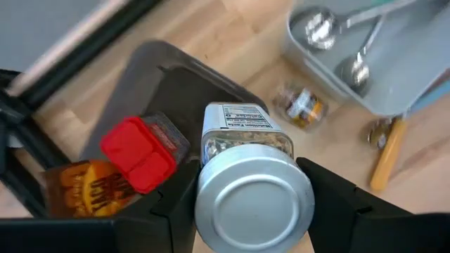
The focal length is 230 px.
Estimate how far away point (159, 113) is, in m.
0.284
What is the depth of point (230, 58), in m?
0.275
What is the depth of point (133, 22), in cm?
26.6
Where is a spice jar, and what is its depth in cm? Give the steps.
Location: (300, 106)
Opposite edges: (278, 90), (320, 121)
Span in pixels = √((320 - 278)² + (121 - 90)²) = 52 px
True span ≈ 5.6 cm
Depth = focal length × true span / span in pixels = 230 × 5.6 / 52 = 24.8 cm
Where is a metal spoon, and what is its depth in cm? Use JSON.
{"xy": [322, 24], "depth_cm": 23.7}
